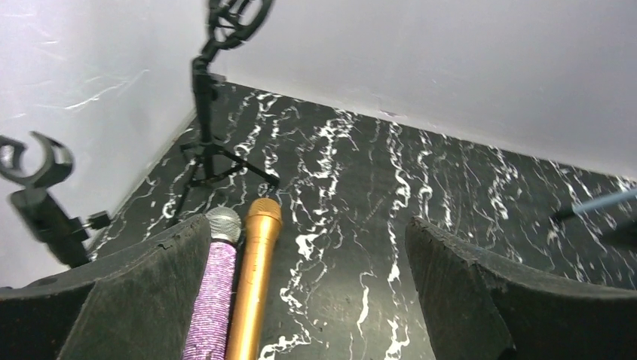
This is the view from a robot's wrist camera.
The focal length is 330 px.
Q1. please estimate depth for the gold microphone at pixel (250, 277)
A. 0.51 metres
B. 0.36 metres
C. 0.26 metres
A1. B

Q2. closer to camera: the purple glitter microphone at pixel (214, 293) or pixel (489, 278)?
A. pixel (489, 278)
B. the purple glitter microphone at pixel (214, 293)
A2. A

Q3. State how much farther from the camera pixel (75, 263) is than pixel (505, 292).
A. 0.09 metres
B. 0.40 metres
C. 0.87 metres
D. 0.19 metres
A3. D

Q4. Is the thin black mic mount at pixel (206, 96) at a shallower depth than pixel (451, 219)?
A. No
B. Yes
A4. B

Q5. Estimate the real-world distance between the gold microphone at pixel (250, 277) and pixel (75, 263).
A. 0.10 metres
B. 0.17 metres
C. 0.06 metres
A5. B

Q6. whats closer to the camera pixel (136, 242) or pixel (301, 215)
A. pixel (301, 215)
B. pixel (136, 242)
A6. B

Q7. please estimate depth for pixel (403, 282)
A. 0.43 metres
B. 0.83 metres
A7. A

